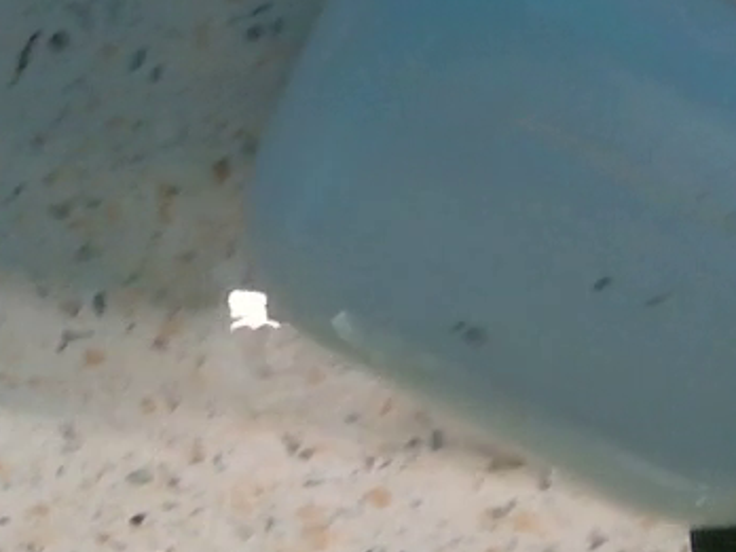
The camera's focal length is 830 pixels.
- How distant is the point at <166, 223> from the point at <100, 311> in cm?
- 1.5 centimeters.
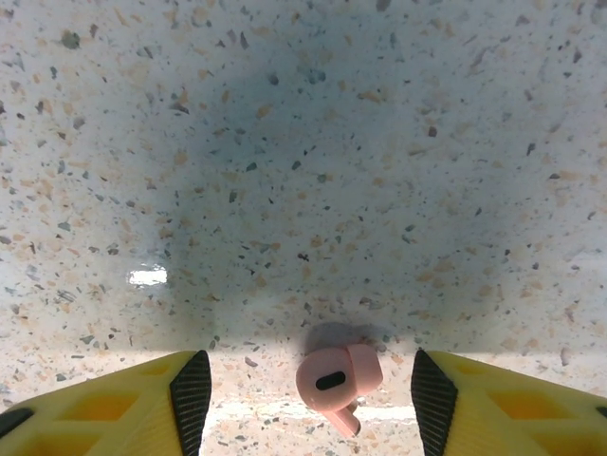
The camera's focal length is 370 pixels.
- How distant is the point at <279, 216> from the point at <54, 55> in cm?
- 5.7 centimeters.
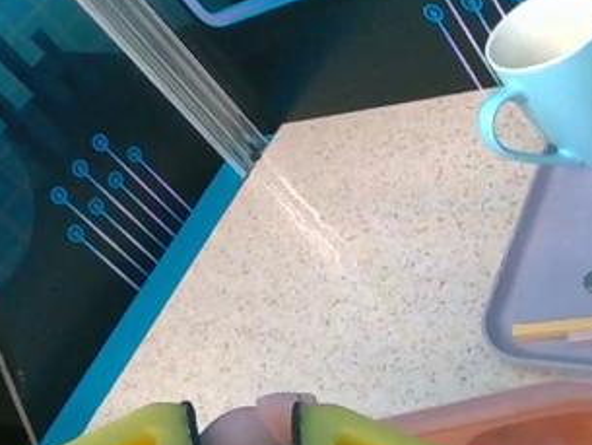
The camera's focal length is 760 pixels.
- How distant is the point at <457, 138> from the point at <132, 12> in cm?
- 37.7 centimeters.
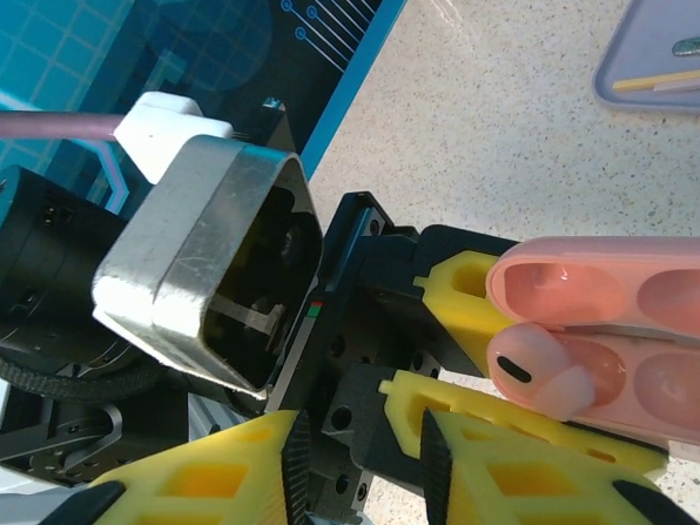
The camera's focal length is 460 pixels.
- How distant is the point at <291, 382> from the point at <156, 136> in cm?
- 7.2 centimeters.
